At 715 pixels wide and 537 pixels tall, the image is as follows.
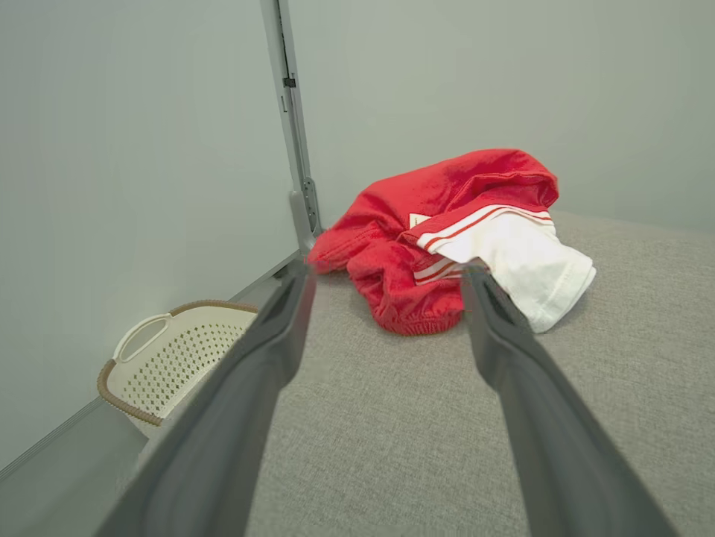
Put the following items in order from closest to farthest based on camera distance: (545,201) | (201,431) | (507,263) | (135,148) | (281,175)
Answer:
(201,431), (507,263), (545,201), (135,148), (281,175)

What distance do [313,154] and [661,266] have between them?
0.817m

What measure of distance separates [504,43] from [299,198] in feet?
1.825

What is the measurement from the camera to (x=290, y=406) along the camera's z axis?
0.834 ft

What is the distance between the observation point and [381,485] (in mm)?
204

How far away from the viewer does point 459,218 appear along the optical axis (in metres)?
0.303

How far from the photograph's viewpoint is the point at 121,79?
52.3 cm

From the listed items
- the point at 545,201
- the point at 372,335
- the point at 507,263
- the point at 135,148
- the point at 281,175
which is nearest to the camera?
the point at 507,263

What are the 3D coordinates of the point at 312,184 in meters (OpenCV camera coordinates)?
(-0.126, -0.235, 1.018)

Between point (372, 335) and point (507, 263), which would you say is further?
point (372, 335)

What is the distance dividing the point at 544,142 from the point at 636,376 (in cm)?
58.0

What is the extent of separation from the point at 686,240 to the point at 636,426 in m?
0.280

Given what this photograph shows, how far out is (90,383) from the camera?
23.18 inches

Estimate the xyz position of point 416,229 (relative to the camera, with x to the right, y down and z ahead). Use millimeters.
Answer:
(46, -31, 280)

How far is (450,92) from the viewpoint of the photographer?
28.37 inches

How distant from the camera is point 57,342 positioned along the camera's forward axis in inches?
21.06

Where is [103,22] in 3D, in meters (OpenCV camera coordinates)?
(-0.347, -0.336, 0.482)

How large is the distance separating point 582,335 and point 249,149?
2.292 ft

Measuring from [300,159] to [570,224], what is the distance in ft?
2.442

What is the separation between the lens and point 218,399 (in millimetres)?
67

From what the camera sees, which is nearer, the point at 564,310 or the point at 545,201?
the point at 564,310

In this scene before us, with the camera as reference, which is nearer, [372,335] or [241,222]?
[372,335]

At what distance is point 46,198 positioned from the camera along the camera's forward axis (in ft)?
1.582
